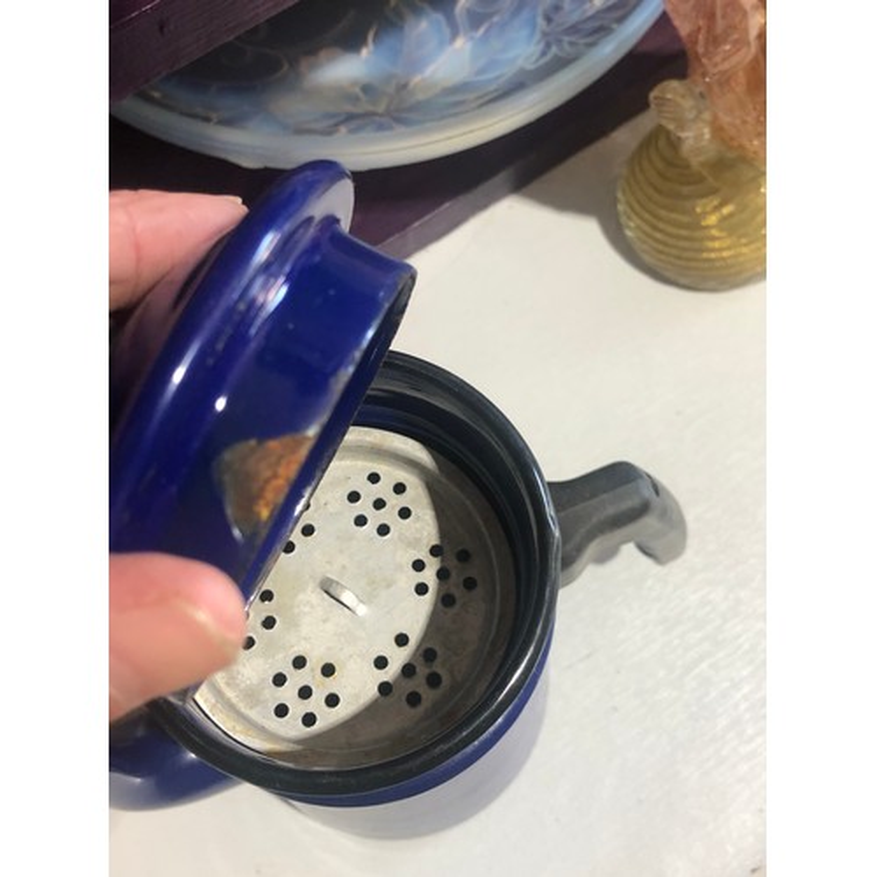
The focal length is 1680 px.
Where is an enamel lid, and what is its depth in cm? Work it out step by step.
Position in the image: (249, 379)
Endpoints: (162, 548), (348, 176)
Apparent size = sqrt((348 - 162)**2 + (548 - 176)**2) = 416 px
Physical size ~ 8.5 cm
Distance = focal length * physical size / apparent size = 1680 * 8.5 / 416 = 34.3 cm
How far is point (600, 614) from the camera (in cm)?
51.1
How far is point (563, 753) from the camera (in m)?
0.494
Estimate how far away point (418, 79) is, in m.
0.497
